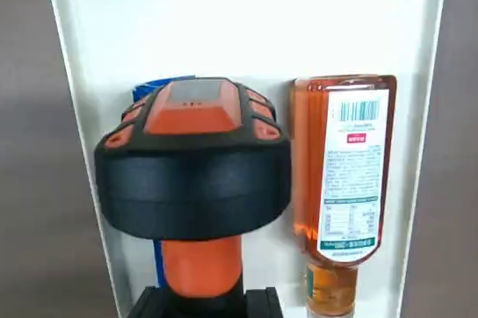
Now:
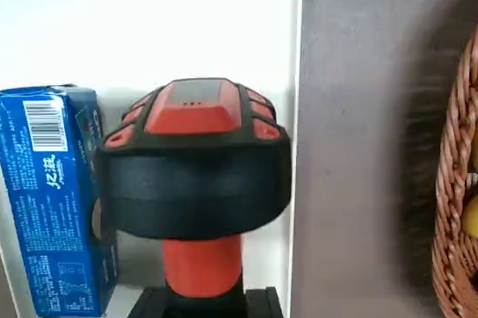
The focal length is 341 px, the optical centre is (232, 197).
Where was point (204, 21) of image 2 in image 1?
[336, 2]
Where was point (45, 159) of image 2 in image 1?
hidden
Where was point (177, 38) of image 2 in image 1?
[307, 21]
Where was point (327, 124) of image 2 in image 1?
[451, 107]
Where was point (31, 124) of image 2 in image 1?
hidden
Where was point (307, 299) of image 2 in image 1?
[414, 287]
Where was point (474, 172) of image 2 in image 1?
out of view
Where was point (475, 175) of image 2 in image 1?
out of view
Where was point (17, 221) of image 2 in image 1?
hidden
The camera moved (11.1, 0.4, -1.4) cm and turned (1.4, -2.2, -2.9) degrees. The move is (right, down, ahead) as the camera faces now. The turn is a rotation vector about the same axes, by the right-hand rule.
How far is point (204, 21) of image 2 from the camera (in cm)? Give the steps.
Match in image 1: (336, 2)
Lens distortion: small
Corrected for the turn = (336, 2) rotated by (-1.4, 2.2, 2.9) degrees = (359, 16)
Shift in x = 359 - 204 = 155 px
Pixels from centre = 359 - 232 = 127 px
Depth = (focal length * move right - pixels from centre * move ahead) / shift = (341 * 11.1 - 127 * (-1.4)) / 155 = (3785.1 - (-177.8)) / 155 = 3962.9 / 155 = 25.6 cm
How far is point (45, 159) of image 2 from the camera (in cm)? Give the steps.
Match in image 1: hidden, so can't triangulate
Depth by eye: about 23.1 cm
